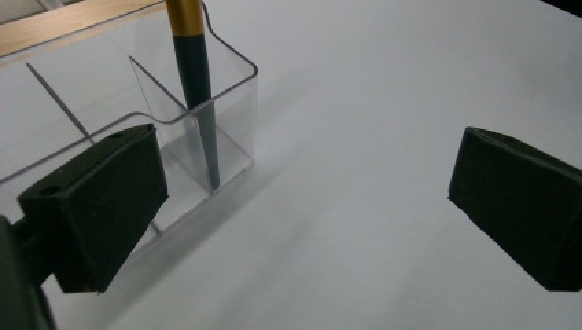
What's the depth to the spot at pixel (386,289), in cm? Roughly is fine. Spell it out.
Nineteen centimetres
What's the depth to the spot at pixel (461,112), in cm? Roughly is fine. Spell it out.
Twenty-eight centimetres
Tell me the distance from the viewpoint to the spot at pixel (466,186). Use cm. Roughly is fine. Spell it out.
Nine centimetres
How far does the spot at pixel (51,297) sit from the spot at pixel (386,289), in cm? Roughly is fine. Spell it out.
Nineteen centimetres
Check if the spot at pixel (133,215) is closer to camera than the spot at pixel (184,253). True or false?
True
